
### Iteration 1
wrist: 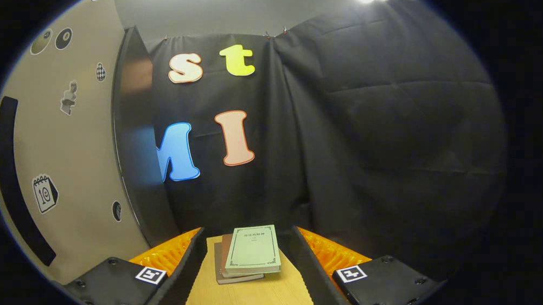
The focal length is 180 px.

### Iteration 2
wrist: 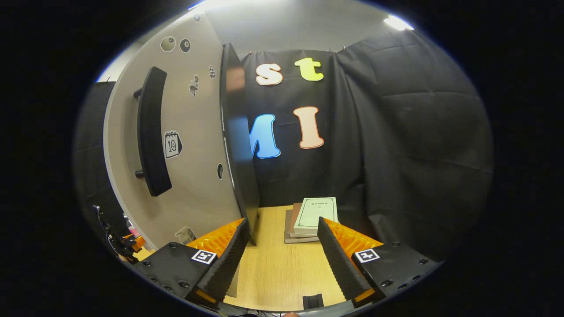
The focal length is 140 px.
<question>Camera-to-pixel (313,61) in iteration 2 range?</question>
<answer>803 mm</answer>

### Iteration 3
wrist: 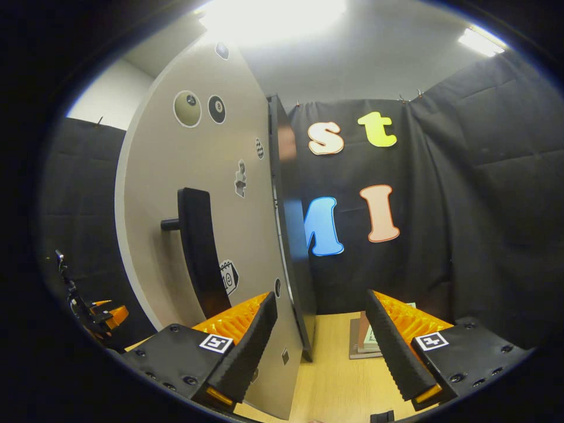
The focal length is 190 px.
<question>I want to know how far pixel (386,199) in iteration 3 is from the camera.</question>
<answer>780 mm</answer>

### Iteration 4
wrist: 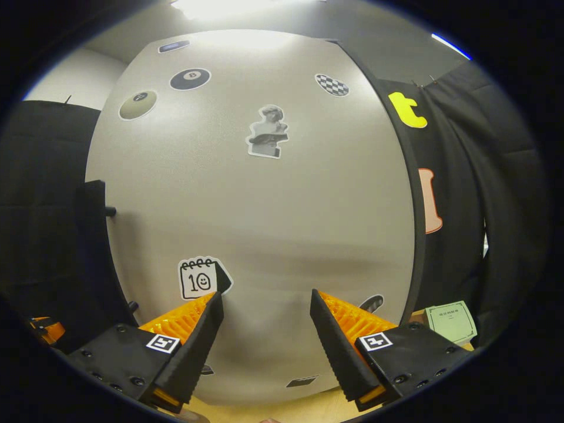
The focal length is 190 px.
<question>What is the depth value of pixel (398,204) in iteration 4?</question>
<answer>192 mm</answer>
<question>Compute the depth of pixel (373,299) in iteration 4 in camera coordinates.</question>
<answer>176 mm</answer>
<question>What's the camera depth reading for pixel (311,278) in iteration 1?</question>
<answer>81 mm</answer>
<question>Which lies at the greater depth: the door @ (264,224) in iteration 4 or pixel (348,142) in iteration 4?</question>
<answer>Pixel (348,142) in iteration 4</answer>
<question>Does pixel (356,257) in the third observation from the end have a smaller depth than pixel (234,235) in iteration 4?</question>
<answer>Yep</answer>
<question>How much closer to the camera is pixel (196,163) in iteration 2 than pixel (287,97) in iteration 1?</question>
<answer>662 mm</answer>
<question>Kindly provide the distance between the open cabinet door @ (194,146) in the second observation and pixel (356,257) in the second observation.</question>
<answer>279 mm</answer>
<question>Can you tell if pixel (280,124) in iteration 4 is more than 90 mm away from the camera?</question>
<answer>Yep</answer>
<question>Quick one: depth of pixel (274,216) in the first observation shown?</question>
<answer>887 mm</answer>
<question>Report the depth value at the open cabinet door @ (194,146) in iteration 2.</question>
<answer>218 mm</answer>
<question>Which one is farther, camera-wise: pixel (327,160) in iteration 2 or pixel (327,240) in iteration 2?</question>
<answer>Pixel (327,160) in iteration 2</answer>
